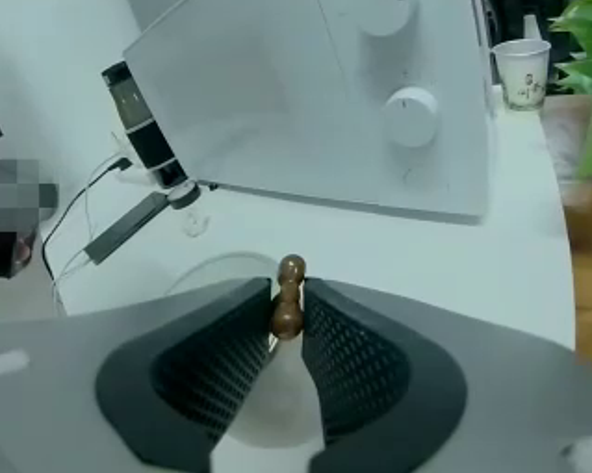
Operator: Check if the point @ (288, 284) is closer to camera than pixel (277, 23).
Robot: Yes.
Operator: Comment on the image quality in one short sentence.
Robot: The image is somewhat soft and has a cool, bluish-green tint.
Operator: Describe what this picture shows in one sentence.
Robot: A gripper with dark, textured fingers holds a brown, rounded knob-like object over a white table, with a white appliance with round knobs, a dark cylindrical container and a paper cup behind it.
